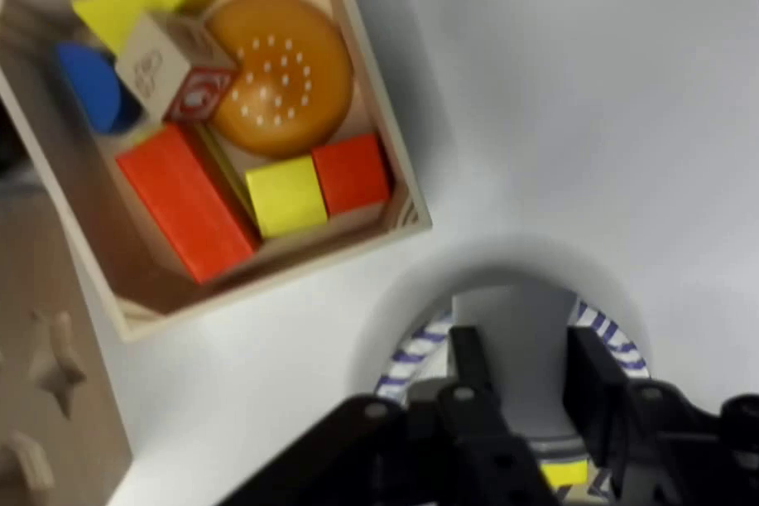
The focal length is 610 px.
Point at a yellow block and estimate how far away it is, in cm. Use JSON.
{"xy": [285, 187], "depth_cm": 26.4}
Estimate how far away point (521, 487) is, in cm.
9.2
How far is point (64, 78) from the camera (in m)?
0.254
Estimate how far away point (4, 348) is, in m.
0.224
